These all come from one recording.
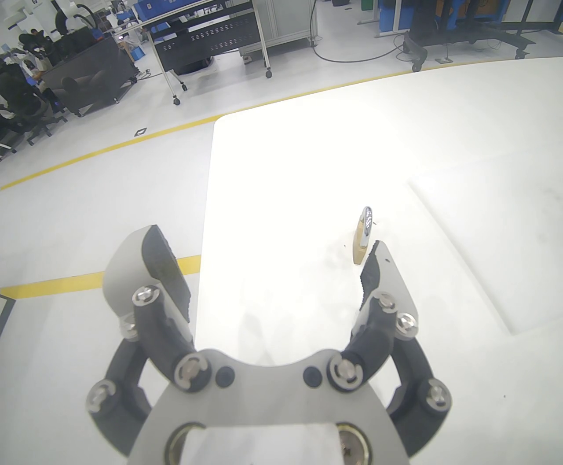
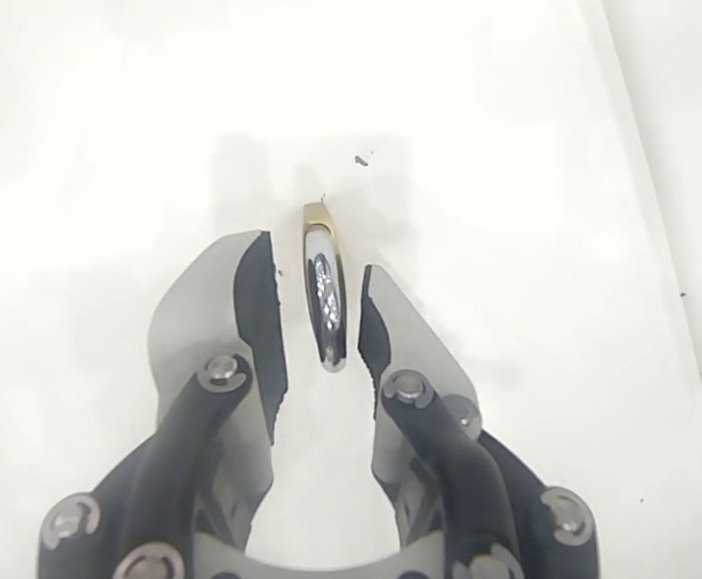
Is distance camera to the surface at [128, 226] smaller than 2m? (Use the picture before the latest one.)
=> yes
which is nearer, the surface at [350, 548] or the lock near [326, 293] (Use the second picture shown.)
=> It looks like the lock near [326, 293] is nearer.
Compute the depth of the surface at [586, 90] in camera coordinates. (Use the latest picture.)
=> 0.155m, roughly.
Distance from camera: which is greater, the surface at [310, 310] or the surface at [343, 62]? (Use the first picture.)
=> It would be the surface at [343, 62].
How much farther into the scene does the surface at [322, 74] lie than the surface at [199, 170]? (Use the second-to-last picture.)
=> About 0.447m.
